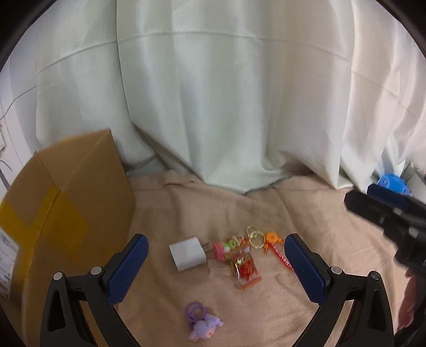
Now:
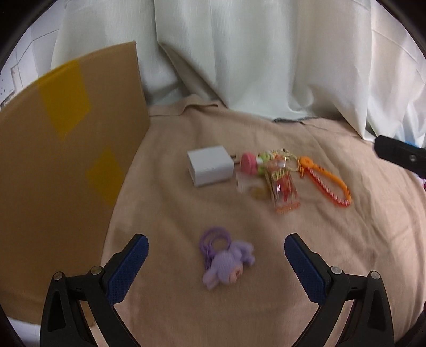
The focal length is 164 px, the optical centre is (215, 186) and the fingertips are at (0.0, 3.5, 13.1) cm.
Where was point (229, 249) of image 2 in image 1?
[204, 319]
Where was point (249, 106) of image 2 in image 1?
[224, 177]
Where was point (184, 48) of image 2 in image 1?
[157, 132]
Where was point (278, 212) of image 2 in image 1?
[241, 289]
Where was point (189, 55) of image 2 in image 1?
[162, 138]
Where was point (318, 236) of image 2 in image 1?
[275, 301]
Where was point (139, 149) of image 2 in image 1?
[129, 232]
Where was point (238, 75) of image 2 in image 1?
[211, 149]
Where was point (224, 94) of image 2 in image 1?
[199, 170]
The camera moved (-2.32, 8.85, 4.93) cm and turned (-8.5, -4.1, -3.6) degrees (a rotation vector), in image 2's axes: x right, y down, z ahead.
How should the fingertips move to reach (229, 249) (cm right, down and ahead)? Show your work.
Match in image 1: (204, 319)
Lens distortion: too large to triangulate
Estimated depth ≈ 13.0 cm
Right of the camera ≈ 1.2 cm
Down from the camera ≈ 5.3 cm
Offset = (right, down, depth) - fingertips = (1.2, 5.3, 13.0) - (0.0, 3.5, 13.1) = (1.2, 1.8, -0.1) cm
If I closed now, would that point be between the fingertips? maybe
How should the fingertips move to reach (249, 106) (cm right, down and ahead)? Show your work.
Match in image 1: (224, 177)
Lens distortion: too large to triangulate
Estimated depth ≈ 29.2 cm
Right of the camera ≈ 6.7 cm
Down from the camera ≈ -15.8 cm
Offset = (right, down, depth) - fingertips = (6.7, -15.8, 29.2) - (0.0, 3.5, 13.1) = (6.7, -19.3, 16.1) cm
If I closed now, would that point be between the fingertips? no
